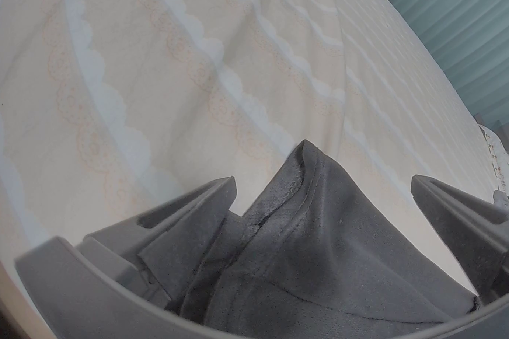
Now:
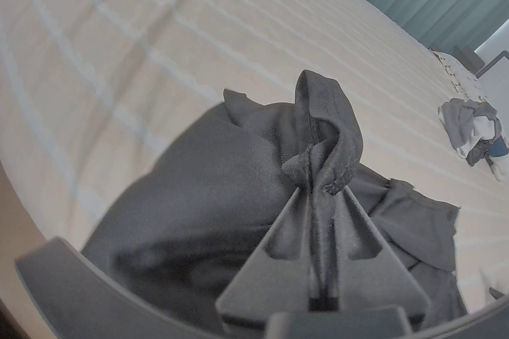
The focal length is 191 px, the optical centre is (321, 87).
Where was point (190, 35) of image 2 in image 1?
[366, 162]
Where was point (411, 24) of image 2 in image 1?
[463, 90]
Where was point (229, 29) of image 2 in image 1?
[389, 142]
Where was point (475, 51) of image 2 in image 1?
out of view
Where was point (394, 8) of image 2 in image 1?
[452, 70]
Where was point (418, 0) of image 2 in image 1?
[478, 69]
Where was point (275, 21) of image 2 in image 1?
[411, 118]
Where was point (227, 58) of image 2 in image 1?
[398, 195]
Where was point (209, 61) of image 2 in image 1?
[388, 206]
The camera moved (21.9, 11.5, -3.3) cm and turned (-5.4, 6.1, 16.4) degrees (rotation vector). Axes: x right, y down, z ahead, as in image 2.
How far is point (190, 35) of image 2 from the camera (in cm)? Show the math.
Same point in image 1: (366, 162)
Lens distortion: too large to triangulate
Depth by eye ~ 22.5 cm
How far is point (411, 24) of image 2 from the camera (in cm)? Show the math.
Same point in image 1: (463, 90)
Lens distortion: too large to triangulate
Depth by eye ~ 153.9 cm
